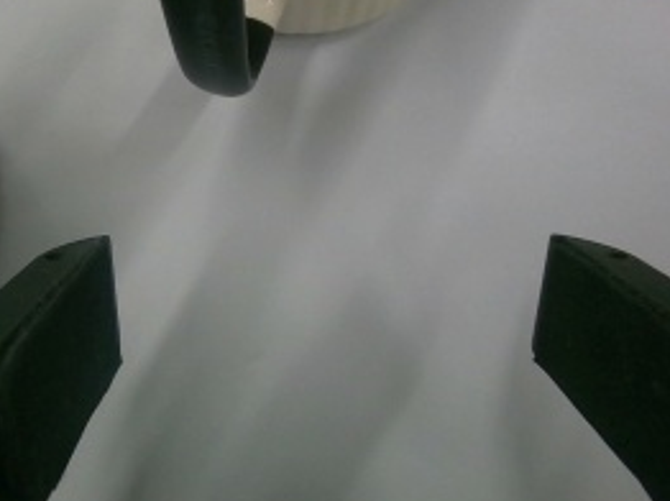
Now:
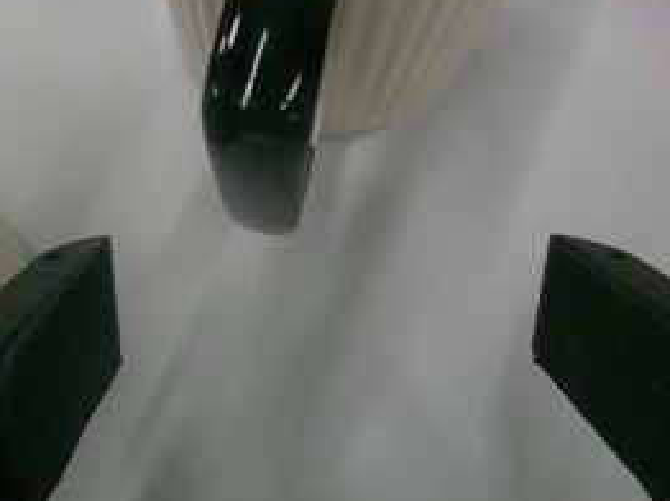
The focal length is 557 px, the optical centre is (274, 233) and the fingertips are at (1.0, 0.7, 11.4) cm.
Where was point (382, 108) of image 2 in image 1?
[342, 10]
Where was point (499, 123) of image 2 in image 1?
[463, 40]
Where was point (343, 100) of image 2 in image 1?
out of view
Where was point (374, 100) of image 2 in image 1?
[333, 1]
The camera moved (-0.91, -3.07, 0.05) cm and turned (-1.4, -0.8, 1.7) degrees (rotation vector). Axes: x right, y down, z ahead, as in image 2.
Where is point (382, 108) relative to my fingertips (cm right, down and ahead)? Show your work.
Same point in image 1: (342, 10)
Lens distortion: small
Without the rotation = (342, 10) rotated by (1.4, 0.8, -1.7) degrees = (344, -8)
Disparity in y = -8 - 108 = -116 px
Pixels from centre = -8 - 233 = -241 px
Depth = (focal length × move down - pixels from centre × move ahead) / disparity = (557 × (-3.07) - (-241) × 0.05) / (-116) = (-1709.99 - (-12.05)) / (-116) = -1697.94 / (-116) = 14.6 cm
Right of the camera = (x - centre x) × depth / focal length = (382 - 274) × 14.6 / 557 = 2.8 cm
Down from the camera = (y - centre y) × depth / focal length = (108 - 233) × 14.6 / 557 = -3.3 cm
From the fingertips = (right, down, depth) - fingertips = (2.8, -3.3, 14.6) - (1.0, 0.7, 11.4) = (1.8, -4.0, 3.2) cm
Between the fingers? no
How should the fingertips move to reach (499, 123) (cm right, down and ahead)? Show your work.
Same point in image 1: (463, 40)
Lens distortion: small
Without the rotation = (463, 40) rotated by (1.4, 0.8, -1.7) degrees = (467, 18)
Disparity in y = 18 - 123 = -105 px
Pixels from centre = 18 - 233 = -215 px
Depth = (focal length × move down - pixels from centre × move ahead) / disparity = (557 × (-3.07) - (-215) × 0.05) / (-105) = (-1709.99 - (-10.75)) / (-105) = -1699.24 / (-105) = 16.2 cm
Right of the camera = (x - centre x) × depth / focal length = (499 - 274) × 16.2 / 557 = 6.5 cm
Down from the camera = (y - centre y) × depth / focal length = (123 - 233) × 16.2 / 557 = -3.2 cm
From the fingertips = (right, down, depth) - fingertips = (6.5, -3.2, 16.2) - (1.0, 0.7, 11.4) = (5.5, -3.9, 4.8) cm
Between the fingers? no
